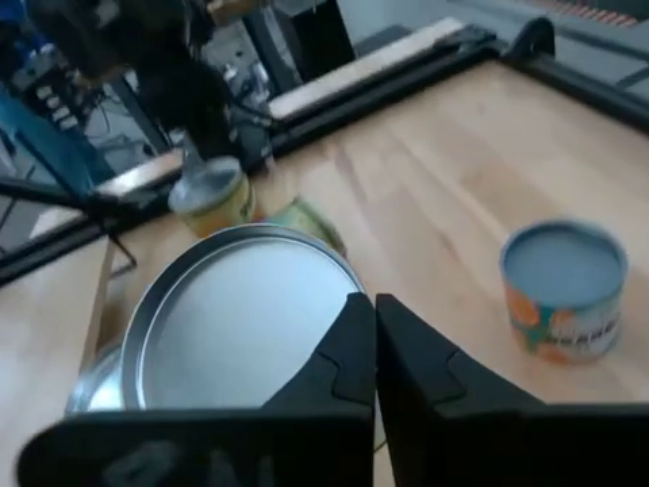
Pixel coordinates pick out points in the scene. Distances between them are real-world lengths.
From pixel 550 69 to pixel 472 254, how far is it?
26.4 cm

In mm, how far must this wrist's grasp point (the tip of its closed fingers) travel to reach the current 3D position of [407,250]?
269

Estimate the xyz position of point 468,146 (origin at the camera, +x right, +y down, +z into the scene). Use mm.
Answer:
(147, -99, 443)

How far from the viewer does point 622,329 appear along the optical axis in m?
0.257

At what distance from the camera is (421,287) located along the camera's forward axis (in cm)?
33.9

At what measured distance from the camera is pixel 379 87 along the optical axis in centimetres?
58.2

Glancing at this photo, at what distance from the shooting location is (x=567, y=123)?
410mm

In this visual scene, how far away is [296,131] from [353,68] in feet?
0.652

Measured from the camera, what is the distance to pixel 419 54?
59.5 centimetres

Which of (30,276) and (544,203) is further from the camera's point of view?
(30,276)

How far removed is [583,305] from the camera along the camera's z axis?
0.713ft

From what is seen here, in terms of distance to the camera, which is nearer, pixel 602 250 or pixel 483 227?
pixel 602 250

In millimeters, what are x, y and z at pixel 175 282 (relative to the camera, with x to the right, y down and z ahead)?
(-43, 11, 128)

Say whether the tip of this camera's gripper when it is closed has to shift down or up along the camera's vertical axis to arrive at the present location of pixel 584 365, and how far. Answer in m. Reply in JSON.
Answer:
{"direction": "down", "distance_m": 0.053}

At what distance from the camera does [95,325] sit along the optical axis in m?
0.393

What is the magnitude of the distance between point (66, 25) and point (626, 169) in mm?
433

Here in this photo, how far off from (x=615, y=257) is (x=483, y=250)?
11.7cm

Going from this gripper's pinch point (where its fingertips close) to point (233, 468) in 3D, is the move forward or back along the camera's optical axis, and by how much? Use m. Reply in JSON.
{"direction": "back", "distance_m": 0.074}

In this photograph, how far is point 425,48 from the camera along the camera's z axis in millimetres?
622

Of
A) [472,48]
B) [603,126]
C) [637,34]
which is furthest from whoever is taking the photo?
[637,34]

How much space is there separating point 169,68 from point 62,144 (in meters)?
1.869

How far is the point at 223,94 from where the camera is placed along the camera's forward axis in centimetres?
51.4

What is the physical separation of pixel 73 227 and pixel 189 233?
0.206 meters

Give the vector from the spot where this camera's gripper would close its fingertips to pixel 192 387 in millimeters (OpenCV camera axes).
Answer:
(-48, 19, 6)

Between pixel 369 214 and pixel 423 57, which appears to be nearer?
pixel 369 214

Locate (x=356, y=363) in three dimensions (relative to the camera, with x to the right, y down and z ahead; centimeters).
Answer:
(0.5, 1.9, 6.9)

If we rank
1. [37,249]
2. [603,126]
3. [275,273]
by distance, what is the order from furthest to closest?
[37,249]
[603,126]
[275,273]
